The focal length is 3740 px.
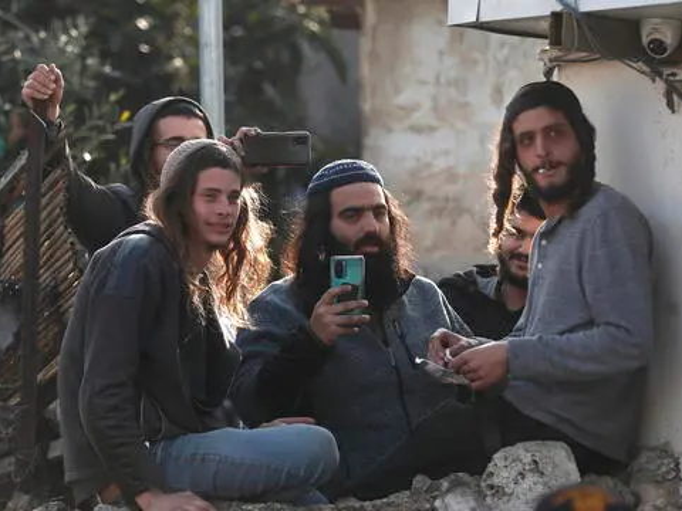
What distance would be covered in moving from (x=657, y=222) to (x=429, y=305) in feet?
3.75

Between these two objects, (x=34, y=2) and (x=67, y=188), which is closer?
(x=67, y=188)

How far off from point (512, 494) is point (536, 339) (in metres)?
0.49

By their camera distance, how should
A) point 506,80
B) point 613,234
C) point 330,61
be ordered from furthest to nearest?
point 330,61
point 506,80
point 613,234

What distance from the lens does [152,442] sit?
993 centimetres

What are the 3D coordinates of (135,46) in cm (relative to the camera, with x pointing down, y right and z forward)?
(-130, -128, 2326)

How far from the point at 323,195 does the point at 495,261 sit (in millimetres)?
1582

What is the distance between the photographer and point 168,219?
395 inches

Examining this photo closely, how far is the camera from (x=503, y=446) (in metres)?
10.4

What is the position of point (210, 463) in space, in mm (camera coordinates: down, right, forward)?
(552, -344, 9908)

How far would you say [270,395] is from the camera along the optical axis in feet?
35.9

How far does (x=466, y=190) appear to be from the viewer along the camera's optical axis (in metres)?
22.4

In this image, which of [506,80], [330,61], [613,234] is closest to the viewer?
[613,234]

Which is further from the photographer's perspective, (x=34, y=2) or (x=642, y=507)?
(x=34, y=2)

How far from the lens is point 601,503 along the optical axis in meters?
7.66

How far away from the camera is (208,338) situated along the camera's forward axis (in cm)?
1025

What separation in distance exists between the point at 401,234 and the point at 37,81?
1.25 meters

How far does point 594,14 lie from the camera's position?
1007 cm

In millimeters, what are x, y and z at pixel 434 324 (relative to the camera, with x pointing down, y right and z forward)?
(210, 284, 11413)

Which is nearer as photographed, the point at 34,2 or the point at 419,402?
the point at 419,402

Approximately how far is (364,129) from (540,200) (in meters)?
12.7

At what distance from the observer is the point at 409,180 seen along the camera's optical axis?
22.6m

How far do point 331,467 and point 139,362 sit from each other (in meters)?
0.68
